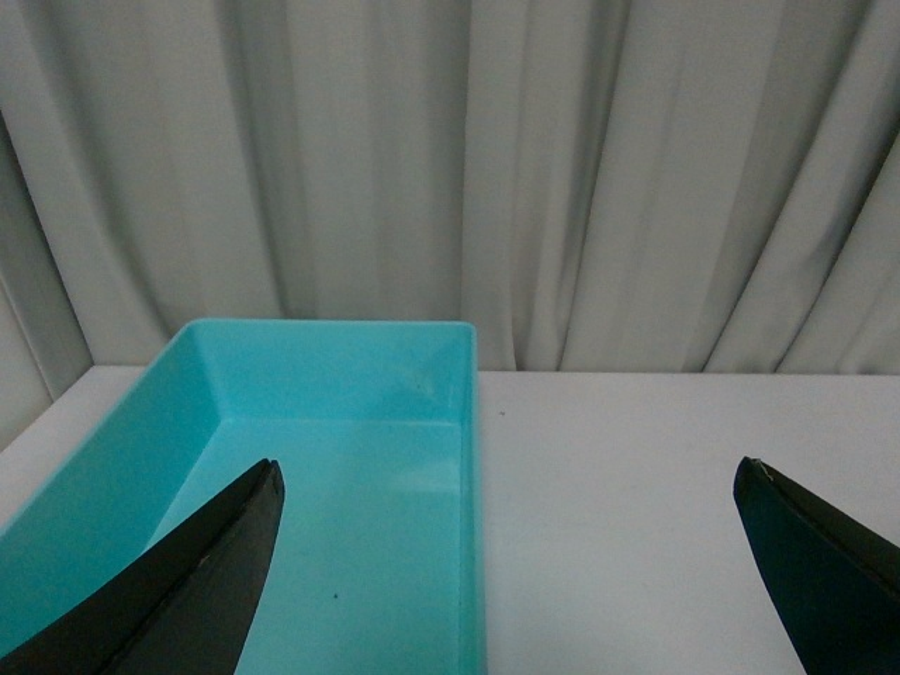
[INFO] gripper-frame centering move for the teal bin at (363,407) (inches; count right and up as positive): [-3.3, -8.9]
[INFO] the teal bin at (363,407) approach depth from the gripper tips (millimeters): 325
